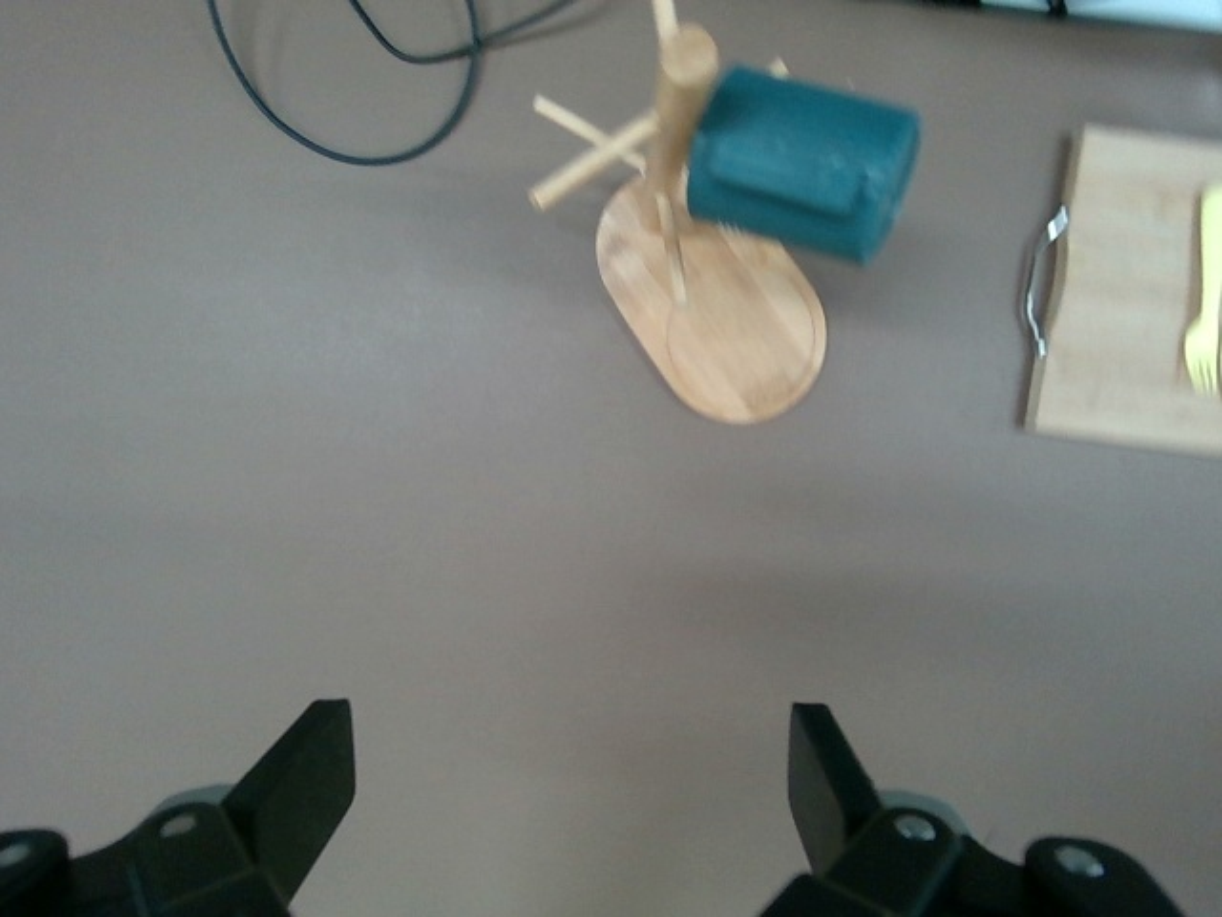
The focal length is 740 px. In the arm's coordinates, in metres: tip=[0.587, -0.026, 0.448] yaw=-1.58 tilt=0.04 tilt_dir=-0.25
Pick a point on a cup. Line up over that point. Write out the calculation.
Cup: at (802, 161)
Spot straight below the gripper: (600, 515)
Offset right in the picture ~ 0.102 m
Offset up in the picture ~ 0.194 m
Picture right, in the arm's axes = (cos(yaw), sin(yaw)) = (cos(-1.58), sin(-1.58)) = (-0.009, -1.000)
Picture up, in the arm's axes = (-sin(yaw), cos(yaw)) = (1.000, -0.009)
Move = offset right * picture right + offset up * picture up = 0.102 * (-0.009, -1.000) + 0.194 * (1.000, -0.009) = (0.193, -0.104) m
Target = tip + move = (0.587, -0.026) + (0.193, -0.104) = (0.780, -0.130) m
Distance to move = sqrt(0.193**2 + (-0.104)**2) = 0.219 m
Lined up to begin with (within 0.02 m)? 0.219 >= 0.02, so no
